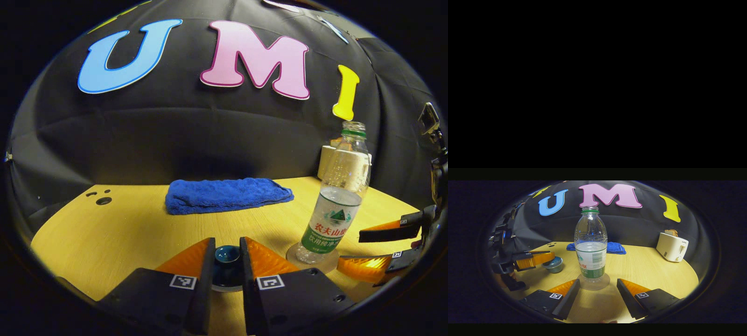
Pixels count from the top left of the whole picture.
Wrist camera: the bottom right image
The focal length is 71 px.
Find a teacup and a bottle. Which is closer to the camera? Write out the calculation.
Teacup: pixel (554, 264), depth ≈ 19.6 cm
Bottle: pixel (590, 247), depth ≈ 12.7 cm
Compare the depths: 12.7 < 19.6
Closer to the camera: bottle
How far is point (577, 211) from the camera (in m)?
0.377
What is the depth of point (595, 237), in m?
0.121
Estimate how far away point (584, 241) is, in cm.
12.2
